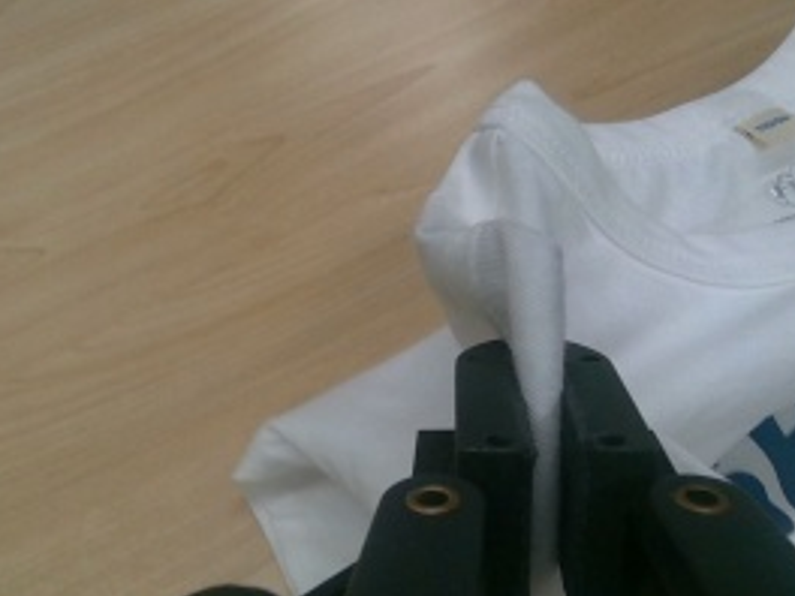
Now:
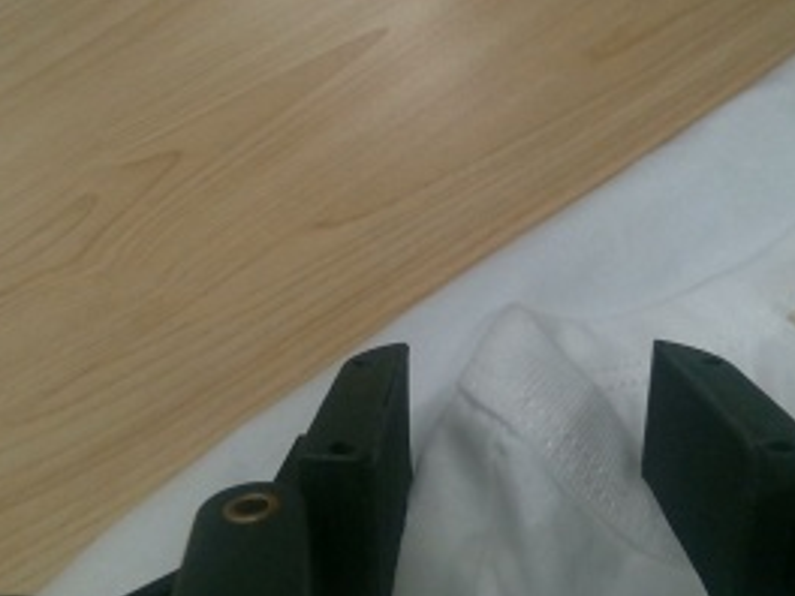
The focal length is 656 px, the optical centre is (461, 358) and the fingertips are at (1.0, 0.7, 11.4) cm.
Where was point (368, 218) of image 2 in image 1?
[416, 189]
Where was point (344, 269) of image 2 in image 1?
[397, 220]
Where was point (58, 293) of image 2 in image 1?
[199, 221]
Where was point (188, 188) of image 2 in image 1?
[290, 160]
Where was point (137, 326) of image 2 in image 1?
[253, 245]
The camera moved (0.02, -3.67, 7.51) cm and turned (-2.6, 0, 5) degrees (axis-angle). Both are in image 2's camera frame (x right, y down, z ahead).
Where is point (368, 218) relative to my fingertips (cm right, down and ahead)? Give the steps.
In image 1: (416, 189)
Lens distortion: small
With the camera's turn undone = (416, 189) rotated by (2.6, 0, -5) degrees = (399, 162)
Parallax in y = 162 - 218 = -56 px
Pixels from centre = 162 - 358 = -196 px
Depth = (focal length * move down - pixels from centre * move ahead) / parallax = (656 * (-3.67) - (-196) * 7.51) / (-56) = (-2407.52 - (-1471.96)) / (-56) = -935.56 / (-56) = 16.7 cm
Right of the camera = (x - centre x) * depth / focal length = (368 - 461) * 16.7 / 656 = -2.4 cm
Down from the camera = (y - centre y) * depth / focal length = (218 - 358) * 16.7 / 656 = -3.6 cm
Offset = (right, down, depth) - fingertips = (-2.4, -3.6, 16.7) - (1.0, 0.7, 11.4) = (-3.4, -4.3, 5.3) cm
Between the fingers? no
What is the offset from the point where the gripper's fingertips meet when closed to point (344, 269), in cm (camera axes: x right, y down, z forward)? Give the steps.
In image 1: (397, 220)
Lens distortion: small
With the camera's turn undone = (397, 220) rotated by (2.6, 0, -5) degrees = (383, 195)
Parallax in y = 195 - 269 = -74 px
Pixels from centre = 195 - 358 = -163 px
Depth = (focal length * move down - pixels from centre * move ahead) / parallax = (656 * (-3.67) - (-163) * 7.51) / (-74) = (-2407.52 - (-1224.13)) / (-74) = -1183.39 / (-74) = 16.0 cm
Right of the camera = (x - centre x) * depth / focal length = (344 - 461) * 16.0 / 656 = -2.9 cm
Down from the camera = (y - centre y) * depth / focal length = (269 - 358) * 16.0 / 656 = -2.2 cm
Offset = (right, down, depth) - fingertips = (-2.9, -2.2, 16.0) - (1.0, 0.7, 11.4) = (-3.9, -2.9, 4.6) cm
Between the fingers? no
